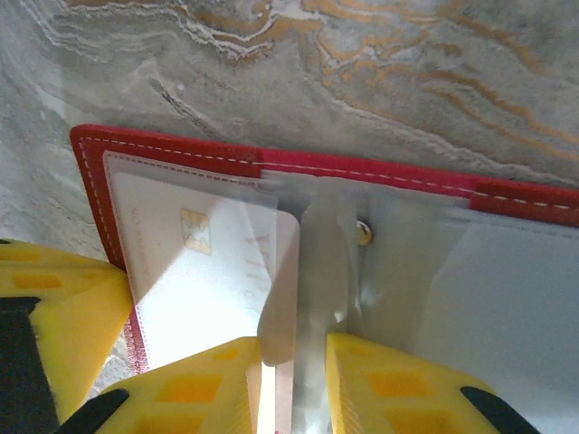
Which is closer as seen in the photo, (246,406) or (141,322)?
(246,406)

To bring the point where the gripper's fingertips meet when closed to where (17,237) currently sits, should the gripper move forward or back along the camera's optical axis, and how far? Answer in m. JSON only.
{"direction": "forward", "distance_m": 0.046}

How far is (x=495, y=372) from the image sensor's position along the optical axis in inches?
3.02

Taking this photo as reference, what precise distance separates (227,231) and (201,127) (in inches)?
1.03

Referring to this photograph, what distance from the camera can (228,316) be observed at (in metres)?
0.10

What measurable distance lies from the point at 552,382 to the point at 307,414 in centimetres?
6.2

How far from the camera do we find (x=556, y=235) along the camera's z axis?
6.1cm

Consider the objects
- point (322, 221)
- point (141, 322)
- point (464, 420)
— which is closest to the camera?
point (464, 420)

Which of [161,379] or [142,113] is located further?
[142,113]

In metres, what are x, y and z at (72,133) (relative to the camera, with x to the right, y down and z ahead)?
(-0.059, -0.023, 0.095)

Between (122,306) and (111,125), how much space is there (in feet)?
0.18

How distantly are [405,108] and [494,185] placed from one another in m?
0.02

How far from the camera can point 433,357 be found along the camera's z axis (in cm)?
8.0

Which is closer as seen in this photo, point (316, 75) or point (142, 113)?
point (316, 75)

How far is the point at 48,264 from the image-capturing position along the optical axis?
4.00 inches

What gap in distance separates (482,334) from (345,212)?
3.9 centimetres

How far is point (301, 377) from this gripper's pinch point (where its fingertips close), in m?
0.009

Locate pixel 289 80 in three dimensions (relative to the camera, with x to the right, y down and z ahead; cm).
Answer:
(0.0, -2.8, 7.3)

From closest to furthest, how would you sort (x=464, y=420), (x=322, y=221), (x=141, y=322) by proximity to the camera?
1. (x=464, y=420)
2. (x=322, y=221)
3. (x=141, y=322)

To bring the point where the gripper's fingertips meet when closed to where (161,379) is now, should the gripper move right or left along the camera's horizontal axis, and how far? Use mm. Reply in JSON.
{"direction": "left", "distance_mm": 26}

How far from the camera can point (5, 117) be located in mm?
113

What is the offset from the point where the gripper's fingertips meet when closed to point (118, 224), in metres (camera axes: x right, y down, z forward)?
(-0.051, -0.033, 0.008)

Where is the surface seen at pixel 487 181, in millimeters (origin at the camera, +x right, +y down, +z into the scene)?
(35, -7, 63)

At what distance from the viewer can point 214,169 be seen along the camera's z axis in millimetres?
81

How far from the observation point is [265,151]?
3.02 inches

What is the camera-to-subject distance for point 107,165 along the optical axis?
9.5 centimetres

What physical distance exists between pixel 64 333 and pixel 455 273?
0.299ft
